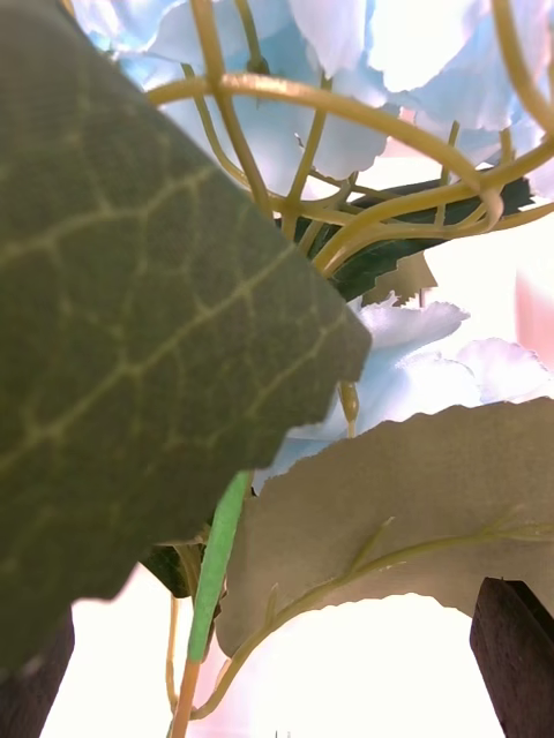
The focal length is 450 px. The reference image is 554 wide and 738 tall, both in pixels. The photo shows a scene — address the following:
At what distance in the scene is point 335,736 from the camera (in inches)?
6.15
